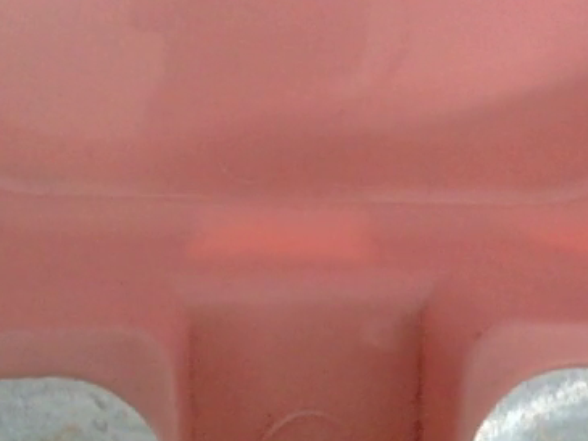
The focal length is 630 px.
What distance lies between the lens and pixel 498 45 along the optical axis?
0.079 meters

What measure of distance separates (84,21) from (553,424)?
0.287m

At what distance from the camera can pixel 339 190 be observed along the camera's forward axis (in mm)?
80

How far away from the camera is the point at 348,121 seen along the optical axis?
0.080 m

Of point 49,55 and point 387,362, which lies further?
point 49,55

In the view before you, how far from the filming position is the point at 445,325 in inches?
2.06

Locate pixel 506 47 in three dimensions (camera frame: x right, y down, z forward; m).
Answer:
(0.026, -0.021, 0.079)

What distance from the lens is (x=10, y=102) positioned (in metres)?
0.078

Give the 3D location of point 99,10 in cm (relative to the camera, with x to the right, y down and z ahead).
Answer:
(-2.3, -2.5, 7.6)

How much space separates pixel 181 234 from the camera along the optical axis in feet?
0.222

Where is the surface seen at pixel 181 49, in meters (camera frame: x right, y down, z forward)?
(-0.014, -0.021, 0.077)

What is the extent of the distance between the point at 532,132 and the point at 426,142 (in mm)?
14

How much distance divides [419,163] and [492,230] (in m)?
0.015

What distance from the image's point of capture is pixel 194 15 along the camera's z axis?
76 mm

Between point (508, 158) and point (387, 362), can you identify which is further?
point (508, 158)

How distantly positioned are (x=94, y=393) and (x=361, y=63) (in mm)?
234

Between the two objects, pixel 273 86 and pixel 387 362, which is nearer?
pixel 387 362

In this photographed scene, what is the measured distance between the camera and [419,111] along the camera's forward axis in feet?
0.264

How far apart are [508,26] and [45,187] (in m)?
0.061

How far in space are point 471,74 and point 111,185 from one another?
0.047 metres

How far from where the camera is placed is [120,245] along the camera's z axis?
65mm
